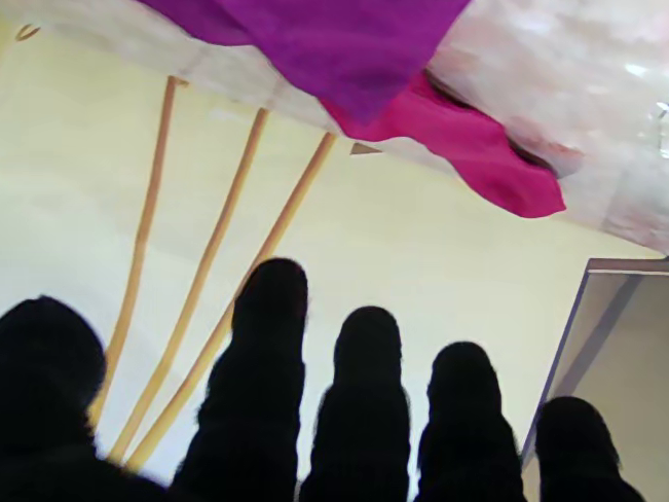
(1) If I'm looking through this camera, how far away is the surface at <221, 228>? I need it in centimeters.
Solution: 51.4 cm
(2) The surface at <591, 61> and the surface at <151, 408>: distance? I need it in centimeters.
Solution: 42.7 cm
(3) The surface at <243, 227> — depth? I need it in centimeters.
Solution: 51.1 cm
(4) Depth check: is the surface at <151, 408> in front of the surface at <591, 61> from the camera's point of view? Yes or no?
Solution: No
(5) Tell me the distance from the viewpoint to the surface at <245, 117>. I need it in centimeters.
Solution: 53.1 cm
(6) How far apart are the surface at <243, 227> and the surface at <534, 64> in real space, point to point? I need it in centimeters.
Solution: 32.6 cm
